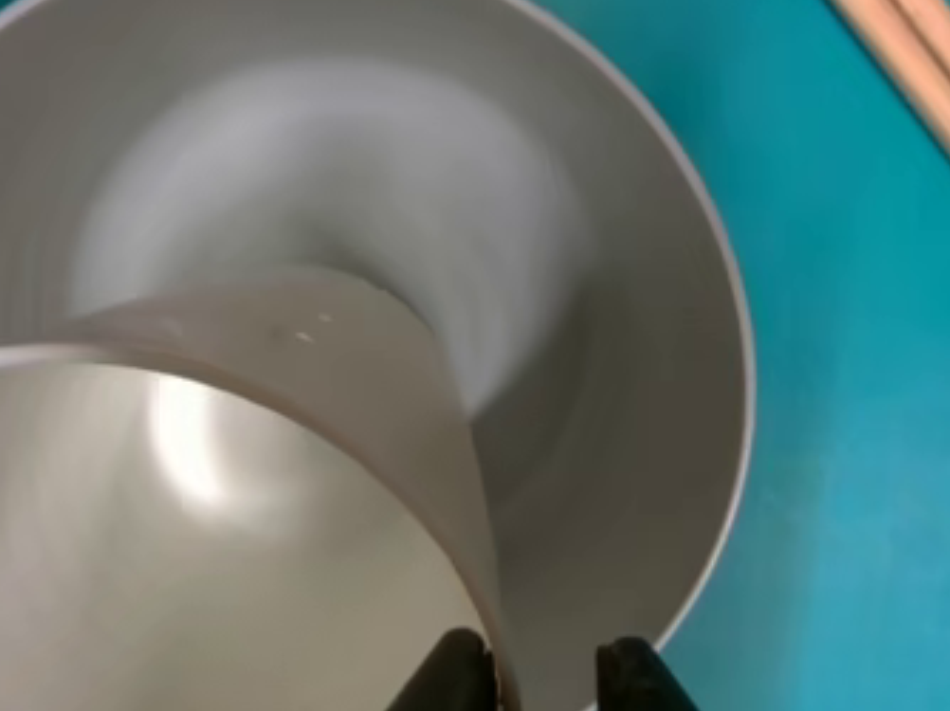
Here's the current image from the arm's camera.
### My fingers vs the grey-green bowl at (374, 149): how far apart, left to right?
Left by 2.8cm

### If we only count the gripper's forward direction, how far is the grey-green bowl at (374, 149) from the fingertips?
7.9cm

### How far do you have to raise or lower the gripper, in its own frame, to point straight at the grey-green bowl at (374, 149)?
Up by 3.5cm

